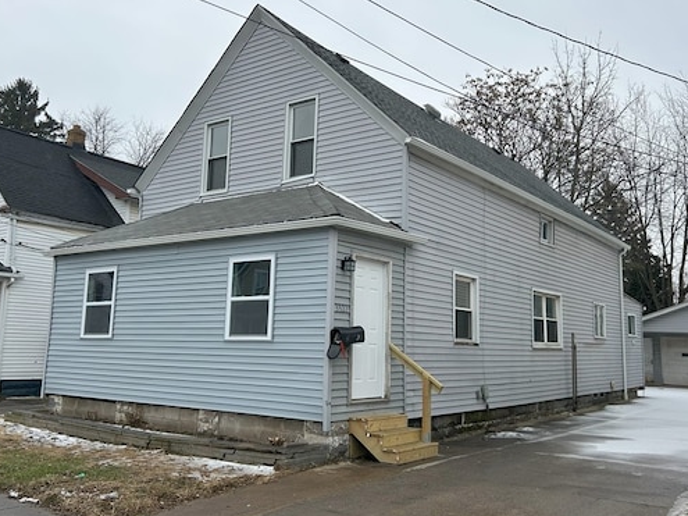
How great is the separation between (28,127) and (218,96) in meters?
40.2

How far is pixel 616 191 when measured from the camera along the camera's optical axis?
31.5 m

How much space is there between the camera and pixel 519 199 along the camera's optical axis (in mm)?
13820

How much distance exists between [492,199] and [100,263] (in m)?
7.90

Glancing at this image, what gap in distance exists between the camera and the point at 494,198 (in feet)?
42.7

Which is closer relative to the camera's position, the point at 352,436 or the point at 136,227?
the point at 352,436

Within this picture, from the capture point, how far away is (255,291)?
31.4 feet

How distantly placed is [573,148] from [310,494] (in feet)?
84.9

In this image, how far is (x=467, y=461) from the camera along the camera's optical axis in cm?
893

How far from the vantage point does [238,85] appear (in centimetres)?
1310

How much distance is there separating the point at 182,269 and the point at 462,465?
5.44 meters

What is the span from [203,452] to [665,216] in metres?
32.2

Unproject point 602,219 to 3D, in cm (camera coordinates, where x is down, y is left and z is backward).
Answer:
(-201, -1333, -3181)

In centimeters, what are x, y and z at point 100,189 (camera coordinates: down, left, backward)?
(-246, 875, -2265)

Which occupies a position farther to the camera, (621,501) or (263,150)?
(263,150)

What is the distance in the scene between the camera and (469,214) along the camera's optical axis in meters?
12.1

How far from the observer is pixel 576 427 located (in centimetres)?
1306

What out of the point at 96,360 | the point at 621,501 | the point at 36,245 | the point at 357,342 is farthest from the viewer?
the point at 36,245

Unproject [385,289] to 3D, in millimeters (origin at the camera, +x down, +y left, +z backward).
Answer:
(499, -657, -9807)

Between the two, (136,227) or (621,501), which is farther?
(136,227)

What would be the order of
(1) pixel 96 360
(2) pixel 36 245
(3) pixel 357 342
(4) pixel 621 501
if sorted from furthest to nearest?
(2) pixel 36 245
(1) pixel 96 360
(3) pixel 357 342
(4) pixel 621 501

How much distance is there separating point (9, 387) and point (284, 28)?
13120 mm

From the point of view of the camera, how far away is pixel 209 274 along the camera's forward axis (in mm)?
10148
